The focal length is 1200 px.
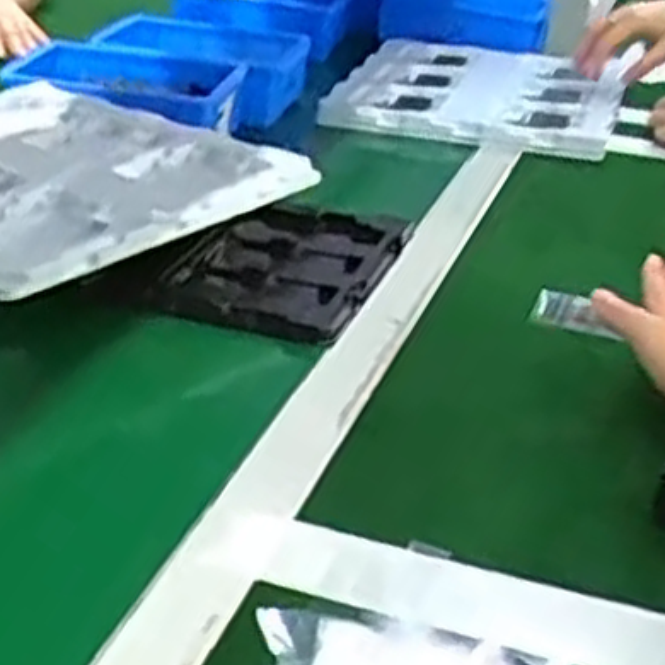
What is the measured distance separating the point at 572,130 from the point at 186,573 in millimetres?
769

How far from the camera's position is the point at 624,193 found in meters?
1.141

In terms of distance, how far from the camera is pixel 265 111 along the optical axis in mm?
1225

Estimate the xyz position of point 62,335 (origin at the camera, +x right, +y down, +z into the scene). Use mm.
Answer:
(-184, 2, 809)

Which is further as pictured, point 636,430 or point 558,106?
point 558,106

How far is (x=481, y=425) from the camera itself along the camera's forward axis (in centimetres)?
70.6

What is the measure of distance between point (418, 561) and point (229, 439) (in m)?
0.266

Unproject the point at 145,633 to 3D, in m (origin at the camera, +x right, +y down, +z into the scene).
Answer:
(-0.081, 0.131, 0.510)

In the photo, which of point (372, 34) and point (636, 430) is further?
point (372, 34)

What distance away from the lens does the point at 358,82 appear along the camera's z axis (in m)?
1.267

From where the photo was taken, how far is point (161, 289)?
2.656ft

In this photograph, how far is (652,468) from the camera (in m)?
0.645

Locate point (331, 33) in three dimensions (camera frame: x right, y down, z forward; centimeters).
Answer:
(-0.2, -35.7, 146.5)

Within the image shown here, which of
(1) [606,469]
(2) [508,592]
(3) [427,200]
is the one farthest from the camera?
(3) [427,200]

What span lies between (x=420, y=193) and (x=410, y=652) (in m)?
0.797

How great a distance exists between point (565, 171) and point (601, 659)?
696 millimetres

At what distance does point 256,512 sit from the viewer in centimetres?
60.6

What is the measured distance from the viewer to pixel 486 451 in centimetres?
69.0

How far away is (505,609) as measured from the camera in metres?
0.546

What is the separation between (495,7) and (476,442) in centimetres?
85.5

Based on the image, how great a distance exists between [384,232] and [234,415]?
0.684 ft

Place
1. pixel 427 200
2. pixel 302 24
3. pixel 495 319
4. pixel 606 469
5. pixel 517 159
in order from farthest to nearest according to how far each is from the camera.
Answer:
pixel 302 24
pixel 427 200
pixel 517 159
pixel 495 319
pixel 606 469
